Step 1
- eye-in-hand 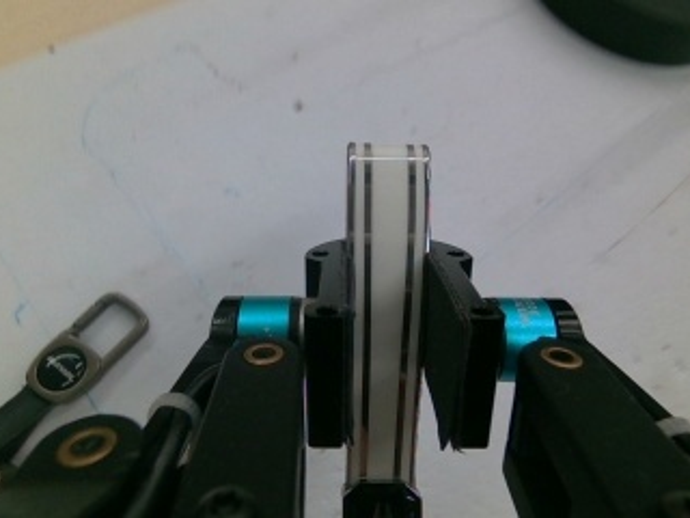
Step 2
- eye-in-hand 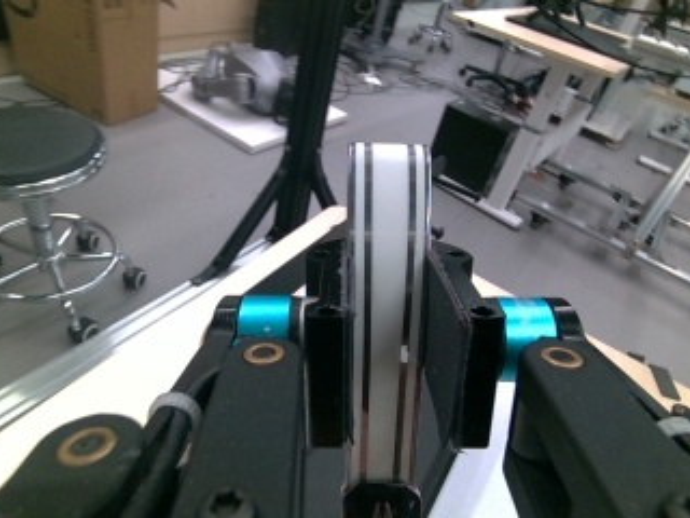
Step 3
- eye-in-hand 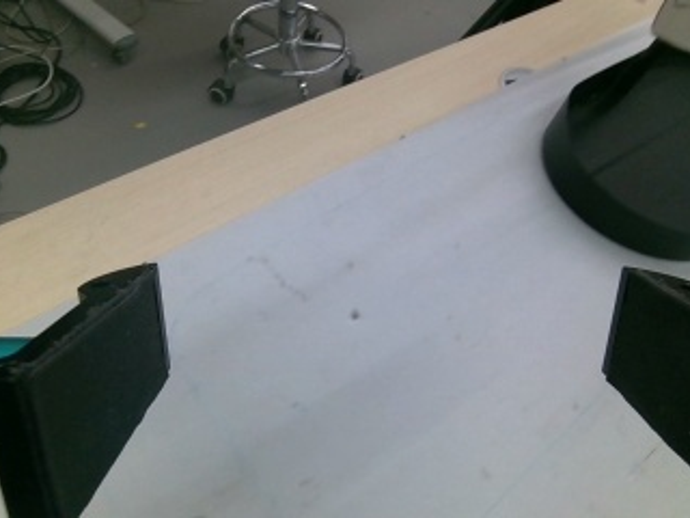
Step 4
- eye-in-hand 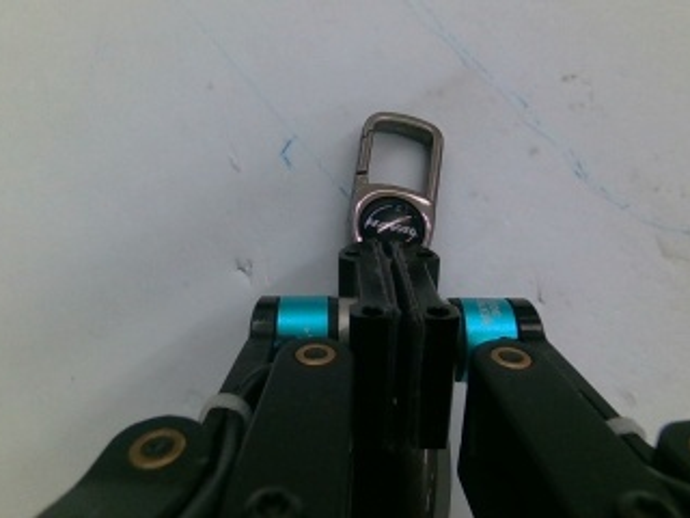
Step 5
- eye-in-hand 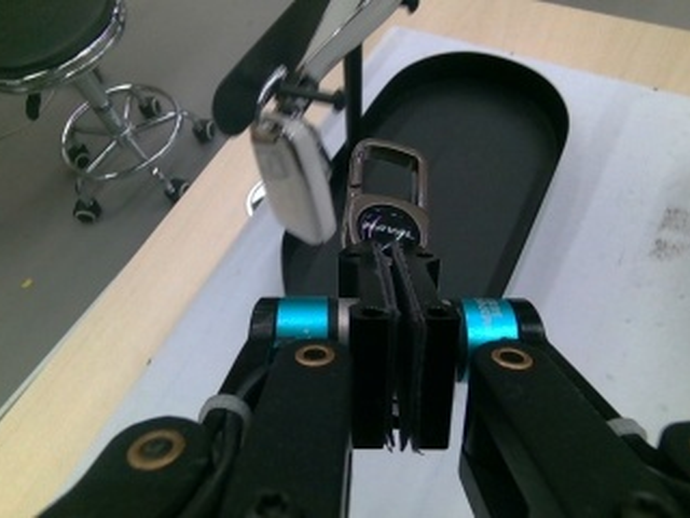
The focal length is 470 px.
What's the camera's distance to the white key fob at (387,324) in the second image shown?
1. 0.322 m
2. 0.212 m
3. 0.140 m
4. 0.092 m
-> 4
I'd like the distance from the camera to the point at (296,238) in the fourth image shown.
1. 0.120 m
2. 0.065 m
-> 1
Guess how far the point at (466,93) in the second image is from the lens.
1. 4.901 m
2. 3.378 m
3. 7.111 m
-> 2
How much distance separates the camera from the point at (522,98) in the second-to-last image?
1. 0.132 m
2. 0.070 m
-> 1
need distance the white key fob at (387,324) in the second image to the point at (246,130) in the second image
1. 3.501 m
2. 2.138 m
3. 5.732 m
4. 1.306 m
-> 2
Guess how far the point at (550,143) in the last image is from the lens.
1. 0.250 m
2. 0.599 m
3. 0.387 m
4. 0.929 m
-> 3
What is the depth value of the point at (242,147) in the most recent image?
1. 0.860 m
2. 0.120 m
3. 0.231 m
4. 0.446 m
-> 4
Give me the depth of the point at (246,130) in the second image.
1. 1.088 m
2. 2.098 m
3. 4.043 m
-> 2
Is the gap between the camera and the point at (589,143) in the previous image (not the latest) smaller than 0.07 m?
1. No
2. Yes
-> 1
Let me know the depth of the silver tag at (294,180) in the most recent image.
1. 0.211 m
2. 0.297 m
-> 1
